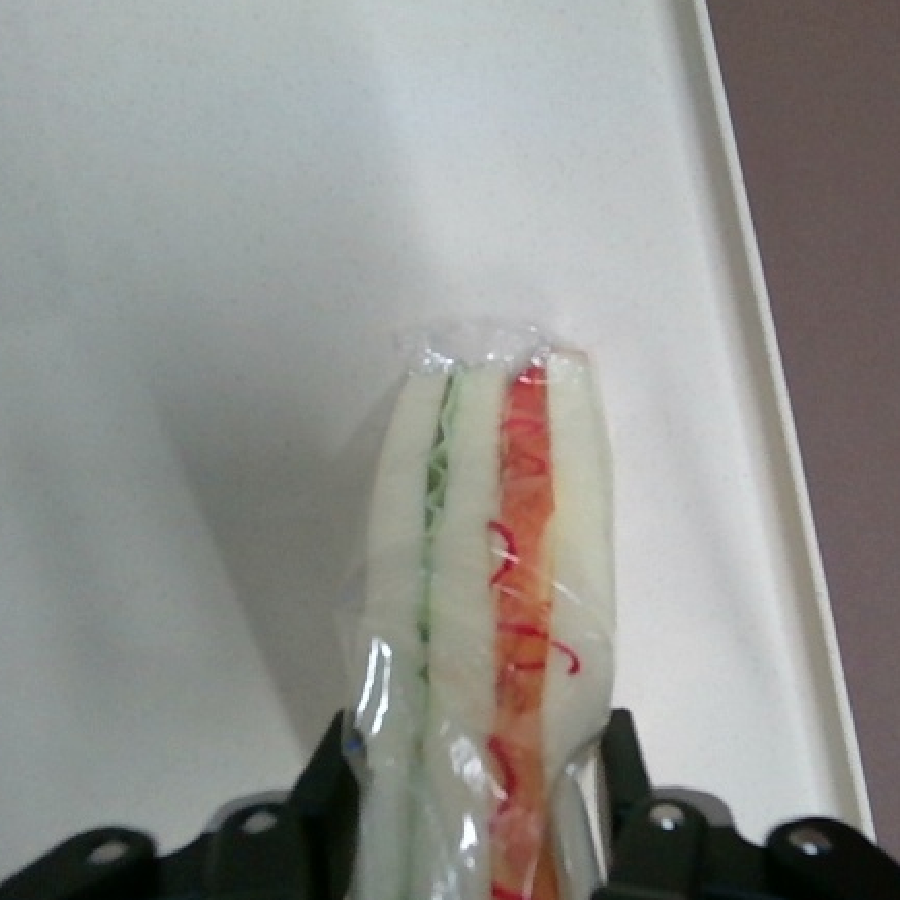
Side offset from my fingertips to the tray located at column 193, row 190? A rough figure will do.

Estimate: 8 centimetres left.

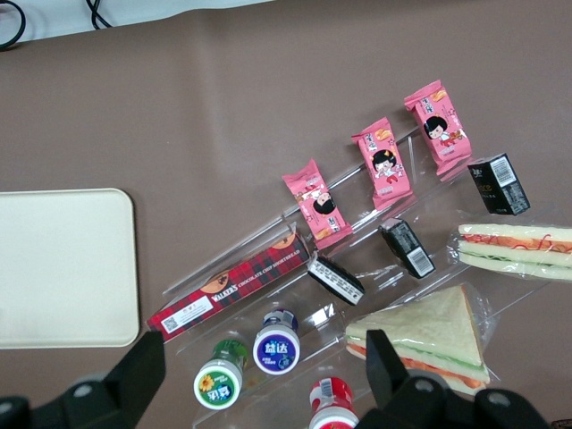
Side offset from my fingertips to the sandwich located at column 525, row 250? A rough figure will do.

Estimate: 25 centimetres right.

